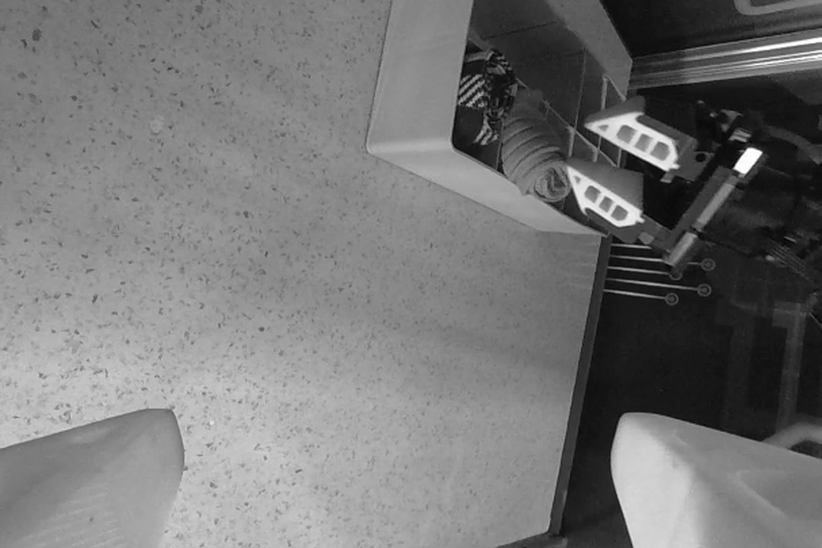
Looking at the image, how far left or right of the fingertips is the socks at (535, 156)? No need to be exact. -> Right 10 cm.
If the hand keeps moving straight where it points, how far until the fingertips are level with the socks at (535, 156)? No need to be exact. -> Around 30 cm.
